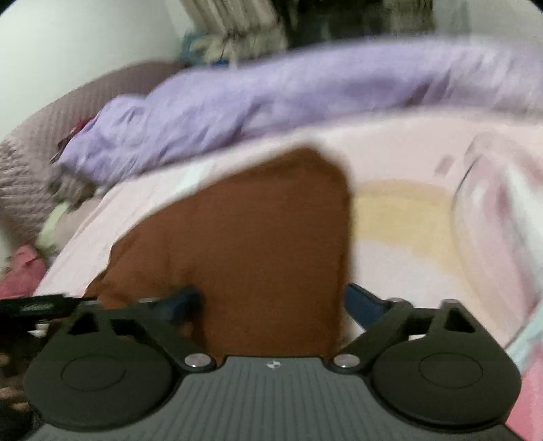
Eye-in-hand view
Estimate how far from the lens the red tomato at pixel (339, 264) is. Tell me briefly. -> I can't tell, because I don't see any red tomato.
